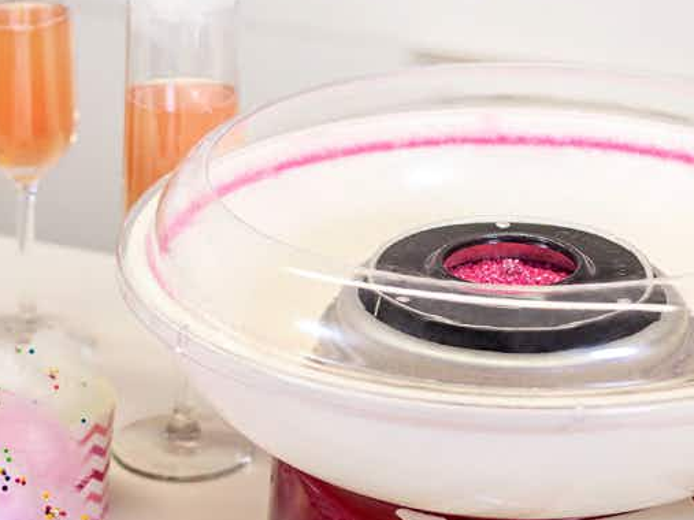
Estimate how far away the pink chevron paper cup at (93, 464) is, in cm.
124.0
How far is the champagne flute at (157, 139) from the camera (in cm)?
134.0
